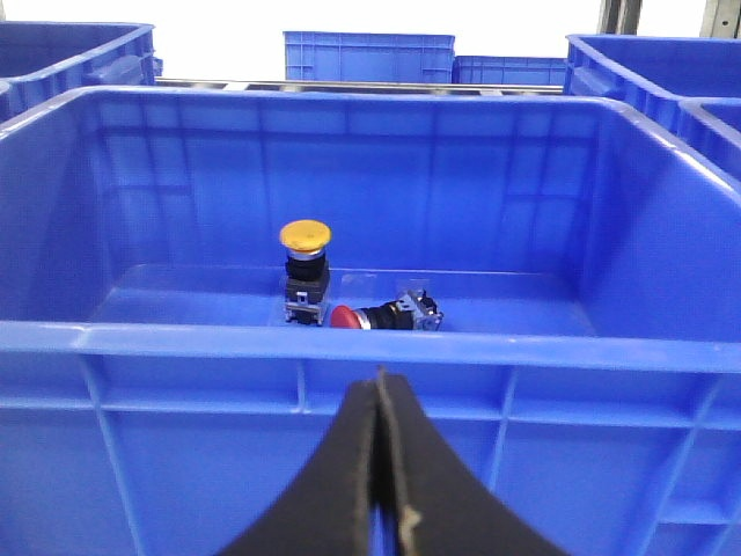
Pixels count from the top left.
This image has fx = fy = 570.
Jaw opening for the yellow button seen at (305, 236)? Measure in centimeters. The physical width of the yellow button seen at (305, 236) comes out to 3.7 centimeters.
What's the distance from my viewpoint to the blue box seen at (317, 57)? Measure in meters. The camera is separated from the blue box seen at (317, 57) by 1.467 meters.
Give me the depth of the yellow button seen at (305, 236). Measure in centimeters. The camera is separated from the yellow button seen at (305, 236) by 42.6 centimeters.
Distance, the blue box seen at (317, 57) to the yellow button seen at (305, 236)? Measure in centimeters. The distance separating the blue box seen at (317, 57) and the yellow button seen at (305, 236) is roughly 116.2 centimeters.
